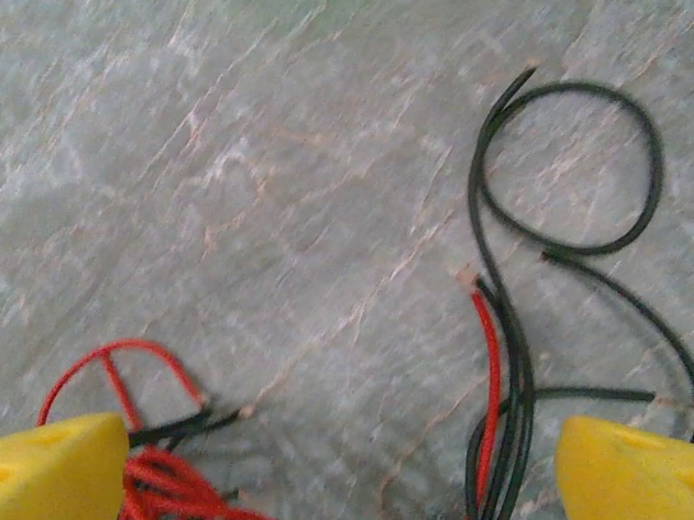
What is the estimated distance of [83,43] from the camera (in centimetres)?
26.0

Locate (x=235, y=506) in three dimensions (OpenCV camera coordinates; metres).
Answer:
(-0.042, 0.094, 0.189)

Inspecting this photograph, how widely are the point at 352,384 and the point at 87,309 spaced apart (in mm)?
132

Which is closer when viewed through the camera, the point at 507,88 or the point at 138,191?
the point at 507,88

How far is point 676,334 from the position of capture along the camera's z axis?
0.502 feet

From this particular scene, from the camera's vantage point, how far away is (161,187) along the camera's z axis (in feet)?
0.742

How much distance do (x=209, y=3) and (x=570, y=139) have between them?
0.177 meters

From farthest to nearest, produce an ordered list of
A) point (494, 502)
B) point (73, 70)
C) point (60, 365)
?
1. point (73, 70)
2. point (60, 365)
3. point (494, 502)

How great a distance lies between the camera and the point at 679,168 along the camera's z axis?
0.527 ft

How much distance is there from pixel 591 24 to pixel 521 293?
101 mm

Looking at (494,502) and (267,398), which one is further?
(267,398)

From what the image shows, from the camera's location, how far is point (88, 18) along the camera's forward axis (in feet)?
0.858

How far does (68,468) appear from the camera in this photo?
7.5cm

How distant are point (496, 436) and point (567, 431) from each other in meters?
0.078

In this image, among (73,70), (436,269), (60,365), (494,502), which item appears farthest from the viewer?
(73,70)

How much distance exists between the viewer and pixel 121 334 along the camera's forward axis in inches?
8.64

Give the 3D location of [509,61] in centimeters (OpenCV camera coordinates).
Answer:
(6.1, -7.4, 18.4)

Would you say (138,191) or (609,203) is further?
(138,191)

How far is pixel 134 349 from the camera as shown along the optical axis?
216mm

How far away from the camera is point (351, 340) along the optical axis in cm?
18.6

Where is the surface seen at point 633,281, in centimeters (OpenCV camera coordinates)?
(9.2, 0.7, 15.9)

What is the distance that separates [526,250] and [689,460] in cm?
10.4

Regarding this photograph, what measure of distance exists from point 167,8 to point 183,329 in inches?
6.31
